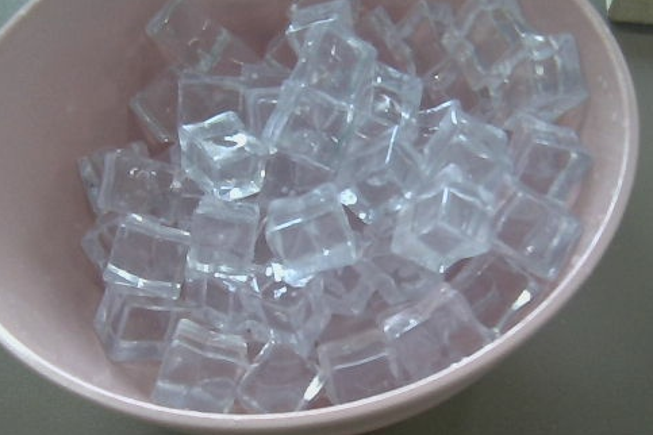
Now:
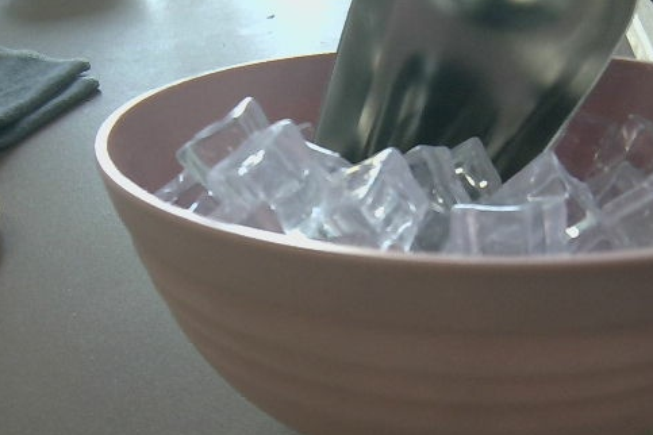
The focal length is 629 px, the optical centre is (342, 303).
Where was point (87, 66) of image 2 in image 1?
out of view
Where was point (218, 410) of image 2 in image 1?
hidden
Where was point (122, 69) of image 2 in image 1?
out of view
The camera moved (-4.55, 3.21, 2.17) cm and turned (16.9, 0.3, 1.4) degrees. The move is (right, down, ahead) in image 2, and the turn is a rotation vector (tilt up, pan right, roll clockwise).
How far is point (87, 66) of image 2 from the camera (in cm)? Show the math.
Same point in image 1: out of view, so can't triangulate
Depth ≈ 46.9 cm
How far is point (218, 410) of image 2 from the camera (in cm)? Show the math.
Same point in image 1: hidden, so can't triangulate
Depth ≈ 24.3 cm
